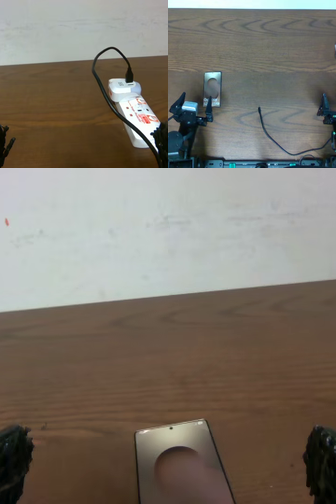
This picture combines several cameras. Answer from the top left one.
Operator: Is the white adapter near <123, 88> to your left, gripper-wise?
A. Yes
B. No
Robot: B
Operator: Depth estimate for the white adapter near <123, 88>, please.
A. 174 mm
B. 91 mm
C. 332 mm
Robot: C
